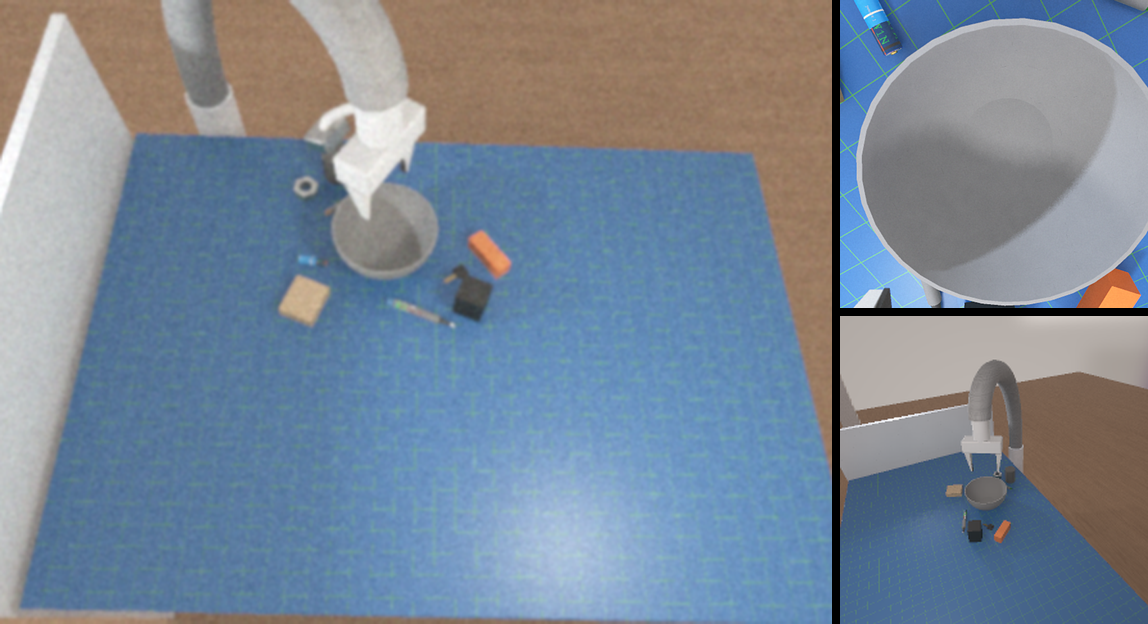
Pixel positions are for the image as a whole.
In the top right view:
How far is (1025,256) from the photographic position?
0.254 m

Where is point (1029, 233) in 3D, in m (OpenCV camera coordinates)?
(0.028, 0.062, 0.265)

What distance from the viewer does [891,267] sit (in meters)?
0.309

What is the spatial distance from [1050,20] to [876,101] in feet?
0.443

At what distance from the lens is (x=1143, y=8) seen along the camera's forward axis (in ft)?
0.743

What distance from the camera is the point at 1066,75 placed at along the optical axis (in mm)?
225

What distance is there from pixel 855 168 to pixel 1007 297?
0.156 meters

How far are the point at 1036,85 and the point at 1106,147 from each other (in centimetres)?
6.7

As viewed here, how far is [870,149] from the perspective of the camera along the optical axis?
0.197 metres

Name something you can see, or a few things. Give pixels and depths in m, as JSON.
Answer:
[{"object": "battery", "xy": [879, 26], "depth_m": 0.225}, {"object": "bowl", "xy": [1012, 162], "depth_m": 0.270}]

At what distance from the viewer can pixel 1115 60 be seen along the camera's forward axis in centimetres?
17.0

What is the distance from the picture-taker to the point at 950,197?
0.869 feet

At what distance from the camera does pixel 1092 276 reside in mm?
219

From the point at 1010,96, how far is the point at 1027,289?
13.7 centimetres

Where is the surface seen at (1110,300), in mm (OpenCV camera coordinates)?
(100, 126, 288)
